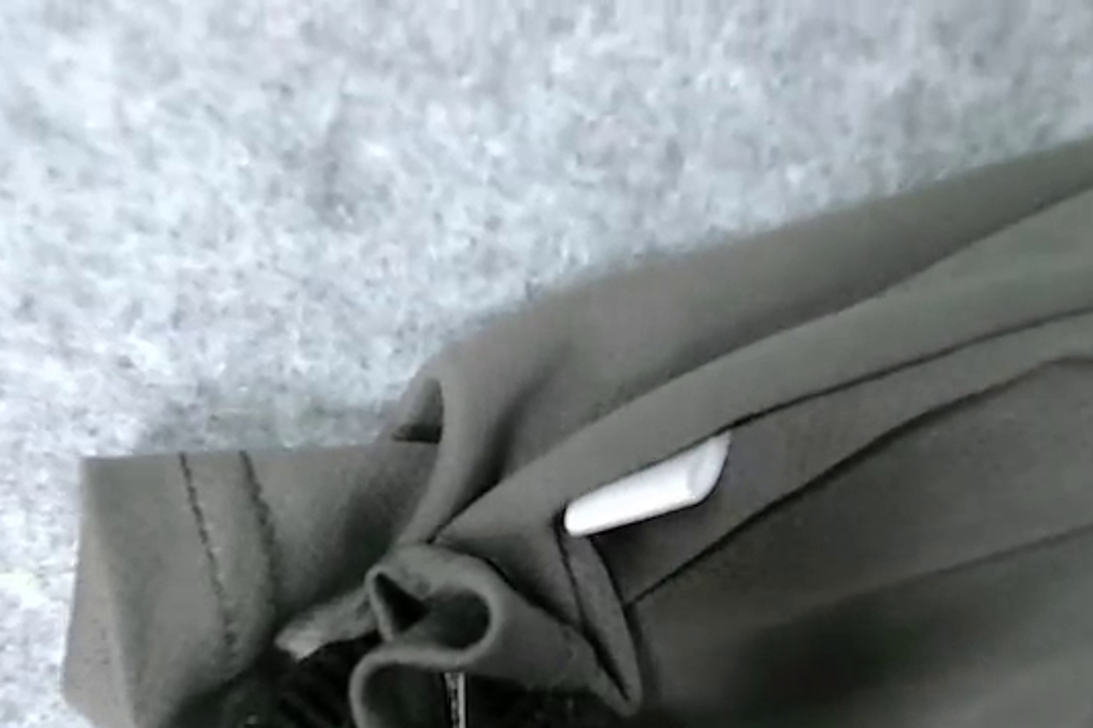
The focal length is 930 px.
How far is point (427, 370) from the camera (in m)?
0.118
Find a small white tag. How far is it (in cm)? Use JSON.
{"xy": [646, 495], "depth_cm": 11.8}
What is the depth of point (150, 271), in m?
0.117
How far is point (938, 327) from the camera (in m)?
0.113
